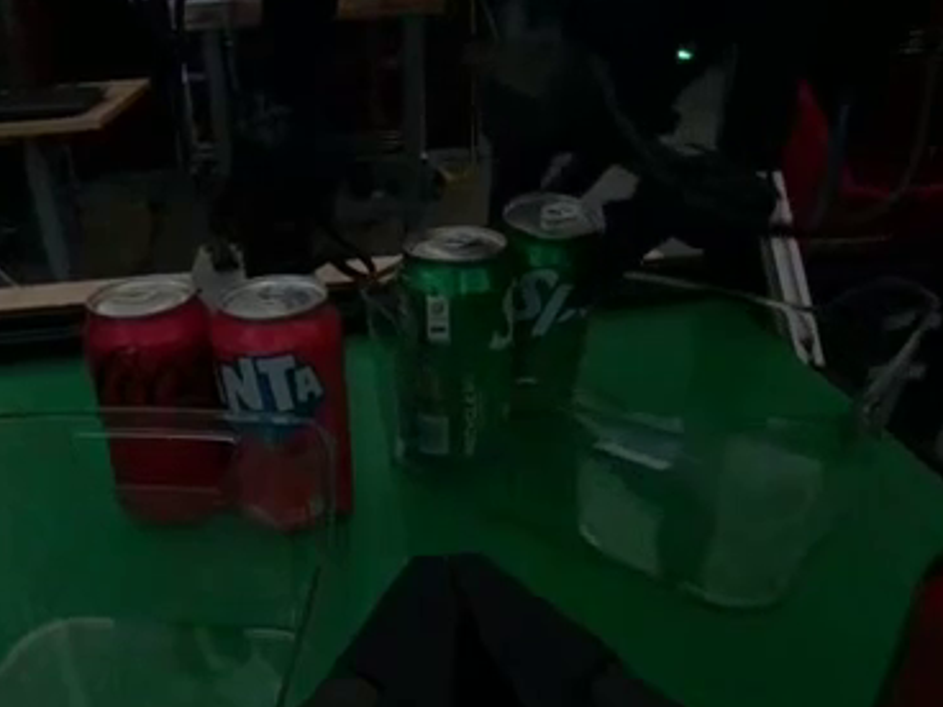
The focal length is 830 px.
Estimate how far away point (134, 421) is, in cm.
41.4
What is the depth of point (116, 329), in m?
0.402
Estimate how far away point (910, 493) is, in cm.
44.5
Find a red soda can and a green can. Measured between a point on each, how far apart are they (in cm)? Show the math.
Red soda can: pixel (147, 352), depth ≈ 40.2 cm
Green can: pixel (552, 226), depth ≈ 44.9 cm
Difference across the image ≈ 22.0 cm
Depth difference = 44.9 - 40.2 = 4.7 cm
Straight-line distance = sqrt(difference across the image^2 + depth difference^2) = sqrt(22.0^2 + 4.7^2) = 22.5 cm
